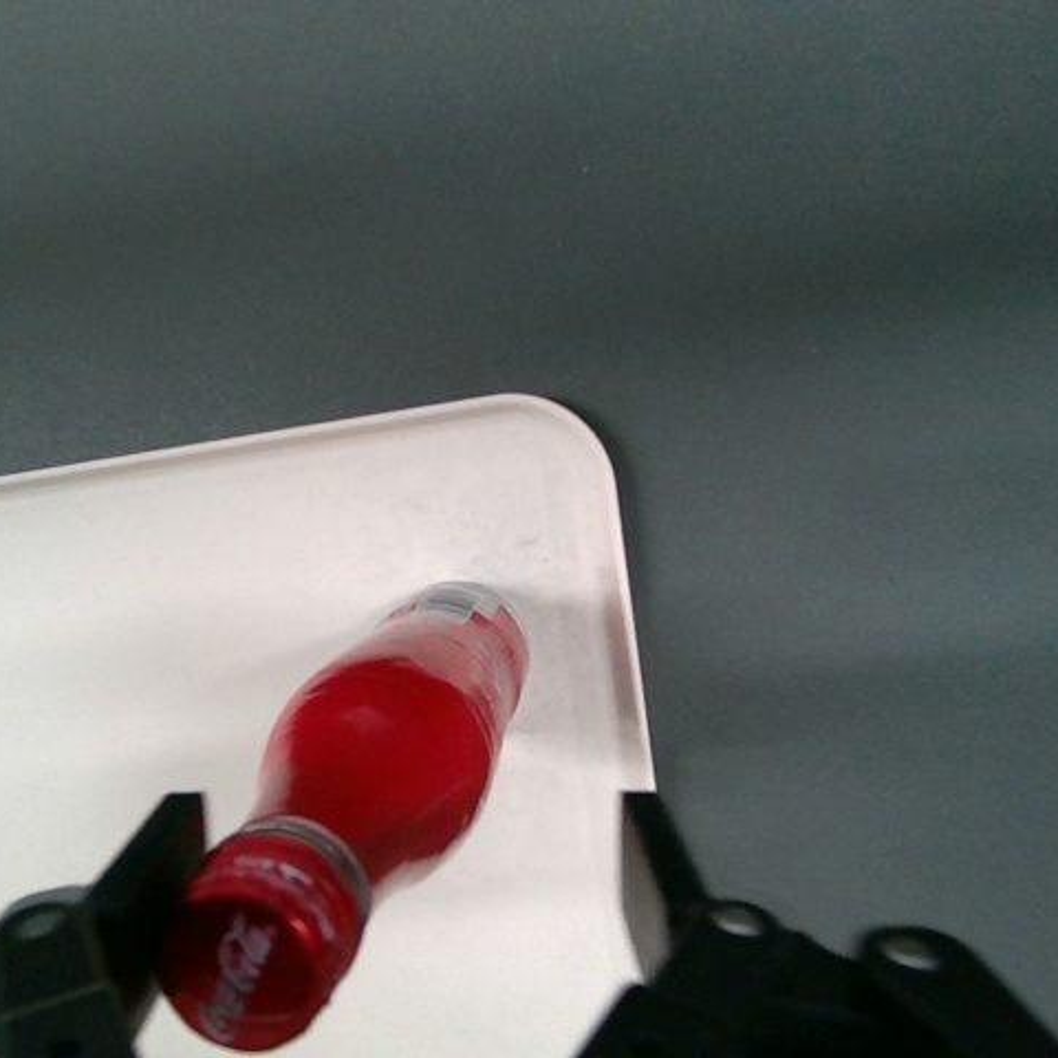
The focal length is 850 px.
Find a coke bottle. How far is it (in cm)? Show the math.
Location: (384, 748)
Endpoints: (265, 758), (428, 867)
Span in the image = √((428 - 265)² + (867 - 758)²) = 196 px
Real span ≈ 3.7 cm
Depth = focal length · real span / span in the image = 850 · 3.7 / 196 = 16.0 cm
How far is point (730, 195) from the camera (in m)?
0.279
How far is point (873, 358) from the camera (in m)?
0.278
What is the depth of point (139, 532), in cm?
31.3
